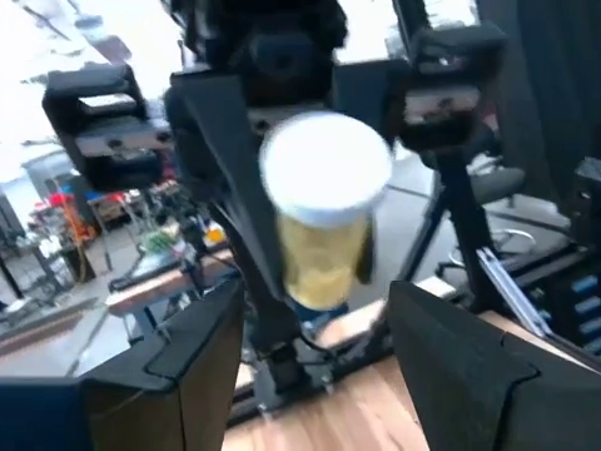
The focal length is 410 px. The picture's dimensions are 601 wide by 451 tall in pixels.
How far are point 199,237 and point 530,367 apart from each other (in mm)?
1717

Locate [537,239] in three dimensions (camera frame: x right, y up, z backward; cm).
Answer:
(151.0, -9.2, -261.7)

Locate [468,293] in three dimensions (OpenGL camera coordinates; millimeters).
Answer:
(294, -119, -715)

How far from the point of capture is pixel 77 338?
351.1cm

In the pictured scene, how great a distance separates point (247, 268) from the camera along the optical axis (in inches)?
24.68

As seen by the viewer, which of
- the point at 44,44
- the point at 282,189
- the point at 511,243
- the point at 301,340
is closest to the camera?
the point at 282,189

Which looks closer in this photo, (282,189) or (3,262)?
(282,189)

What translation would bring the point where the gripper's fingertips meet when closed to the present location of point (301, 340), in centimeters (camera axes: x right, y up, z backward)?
(-0.6, -17.4, -57.6)

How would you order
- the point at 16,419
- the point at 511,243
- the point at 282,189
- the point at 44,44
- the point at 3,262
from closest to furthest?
the point at 16,419 → the point at 282,189 → the point at 511,243 → the point at 44,44 → the point at 3,262

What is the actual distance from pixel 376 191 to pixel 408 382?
0.155ft

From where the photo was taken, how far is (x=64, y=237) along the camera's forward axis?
16.409ft

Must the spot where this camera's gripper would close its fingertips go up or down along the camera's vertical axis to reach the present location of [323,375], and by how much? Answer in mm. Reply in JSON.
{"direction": "down", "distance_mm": 220}

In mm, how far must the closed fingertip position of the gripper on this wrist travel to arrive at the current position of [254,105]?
97

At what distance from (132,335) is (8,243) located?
401.4cm

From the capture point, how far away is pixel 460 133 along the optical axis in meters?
0.187

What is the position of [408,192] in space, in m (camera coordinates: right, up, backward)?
(1.151, 0.353, -4.367)

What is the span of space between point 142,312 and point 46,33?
3808mm

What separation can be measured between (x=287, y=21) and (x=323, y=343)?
65.3 centimetres

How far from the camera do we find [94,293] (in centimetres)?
464.1

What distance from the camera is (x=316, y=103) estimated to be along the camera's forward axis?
0.571ft

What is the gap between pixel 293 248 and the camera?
11.8 cm

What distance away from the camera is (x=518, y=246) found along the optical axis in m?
2.613

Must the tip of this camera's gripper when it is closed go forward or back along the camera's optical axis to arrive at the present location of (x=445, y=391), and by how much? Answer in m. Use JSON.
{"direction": "back", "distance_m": 0.032}

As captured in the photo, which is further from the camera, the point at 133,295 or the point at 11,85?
the point at 11,85

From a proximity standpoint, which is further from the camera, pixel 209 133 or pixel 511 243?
pixel 511 243

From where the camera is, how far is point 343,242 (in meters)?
0.110

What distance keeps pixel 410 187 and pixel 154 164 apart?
4.464 m
